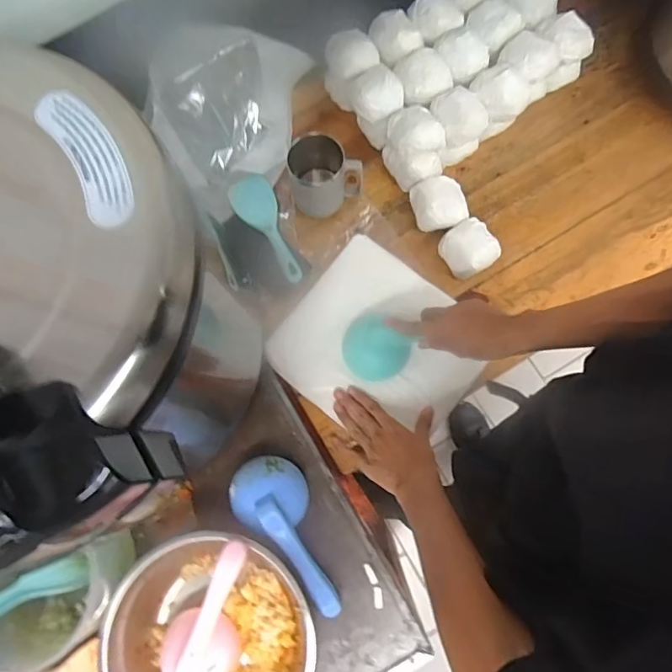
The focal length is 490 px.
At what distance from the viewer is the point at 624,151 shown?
0.792m

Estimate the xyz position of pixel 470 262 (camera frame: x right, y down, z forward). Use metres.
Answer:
(0.198, -0.109, 0.728)

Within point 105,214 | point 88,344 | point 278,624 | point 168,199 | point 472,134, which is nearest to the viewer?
point 105,214

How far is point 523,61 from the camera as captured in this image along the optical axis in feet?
2.401

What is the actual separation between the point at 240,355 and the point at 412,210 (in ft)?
1.185

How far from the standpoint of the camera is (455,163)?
0.795 m

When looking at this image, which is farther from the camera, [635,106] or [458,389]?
[635,106]

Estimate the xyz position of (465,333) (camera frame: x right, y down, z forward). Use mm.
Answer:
(157, -3, 599)

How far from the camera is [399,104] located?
75.5 cm

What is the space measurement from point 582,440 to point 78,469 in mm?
337

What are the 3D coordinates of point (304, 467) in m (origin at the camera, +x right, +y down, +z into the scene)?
(-0.041, 0.173, 0.646)

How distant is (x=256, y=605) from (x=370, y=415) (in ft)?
0.906

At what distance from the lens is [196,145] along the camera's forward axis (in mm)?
740

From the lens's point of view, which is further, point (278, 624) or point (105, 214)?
point (278, 624)

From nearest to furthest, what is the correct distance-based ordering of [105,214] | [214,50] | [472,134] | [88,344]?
[105,214]
[214,50]
[472,134]
[88,344]

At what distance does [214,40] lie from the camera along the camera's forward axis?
0.665 m

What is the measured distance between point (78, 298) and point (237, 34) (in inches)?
18.03

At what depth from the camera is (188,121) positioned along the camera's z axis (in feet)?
2.334

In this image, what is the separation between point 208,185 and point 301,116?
0.209 meters

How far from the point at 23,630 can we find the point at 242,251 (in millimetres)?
560

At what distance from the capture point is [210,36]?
26.06 inches

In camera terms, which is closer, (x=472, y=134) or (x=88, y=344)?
(x=472, y=134)

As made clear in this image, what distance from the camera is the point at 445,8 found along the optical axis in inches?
30.08
